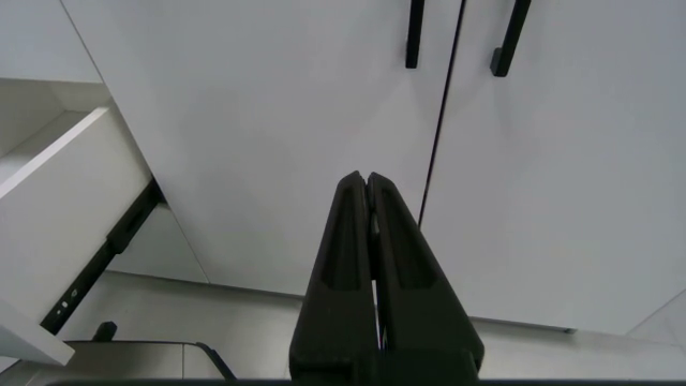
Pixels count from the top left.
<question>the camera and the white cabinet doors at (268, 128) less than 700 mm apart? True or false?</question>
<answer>true</answer>
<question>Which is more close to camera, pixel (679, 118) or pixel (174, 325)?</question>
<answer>In this photo, of pixel (679, 118) and pixel (174, 325), the one closer to the camera is pixel (679, 118).</answer>
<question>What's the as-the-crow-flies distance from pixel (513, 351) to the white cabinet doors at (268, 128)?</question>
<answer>A string stretched from pixel (513, 351) to the white cabinet doors at (268, 128) would measure 639 mm.</answer>
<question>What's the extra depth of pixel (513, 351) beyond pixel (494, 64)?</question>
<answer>From the camera, pixel (513, 351) is more distant than pixel (494, 64) by 378 mm.</answer>
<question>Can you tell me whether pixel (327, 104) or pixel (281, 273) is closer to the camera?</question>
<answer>Comparing pixel (327, 104) and pixel (281, 273), the smaller distance from the camera belongs to pixel (327, 104).</answer>
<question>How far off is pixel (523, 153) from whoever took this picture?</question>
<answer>From where the picture was taken, pixel (523, 153) is about 378 mm away.</answer>
